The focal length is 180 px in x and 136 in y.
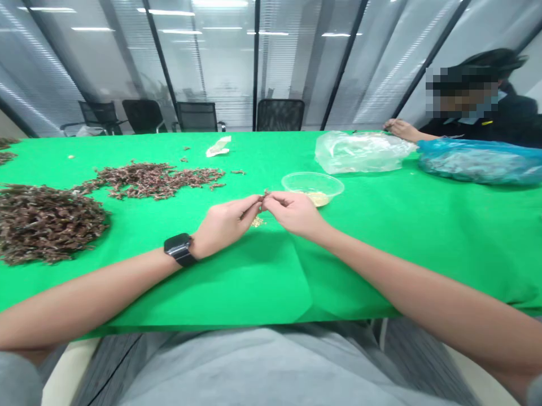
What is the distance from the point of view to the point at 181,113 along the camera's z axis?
195.5 cm

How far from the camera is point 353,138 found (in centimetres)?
57.1

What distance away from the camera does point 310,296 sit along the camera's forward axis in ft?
0.85

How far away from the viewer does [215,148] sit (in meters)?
0.72

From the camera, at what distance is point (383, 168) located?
652mm

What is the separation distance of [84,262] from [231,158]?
0.60 meters

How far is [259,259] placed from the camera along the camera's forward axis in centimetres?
29.5

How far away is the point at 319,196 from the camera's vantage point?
47.7 cm

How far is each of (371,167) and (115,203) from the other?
2.519ft

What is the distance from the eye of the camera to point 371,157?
0.59 metres

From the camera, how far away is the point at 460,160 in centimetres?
60.5

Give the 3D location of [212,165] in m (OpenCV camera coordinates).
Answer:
(-0.213, -0.181, 0.624)

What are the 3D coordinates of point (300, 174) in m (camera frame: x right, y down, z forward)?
(0.068, -0.093, 0.449)

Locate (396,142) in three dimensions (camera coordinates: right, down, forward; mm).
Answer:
(371, -242, 600)
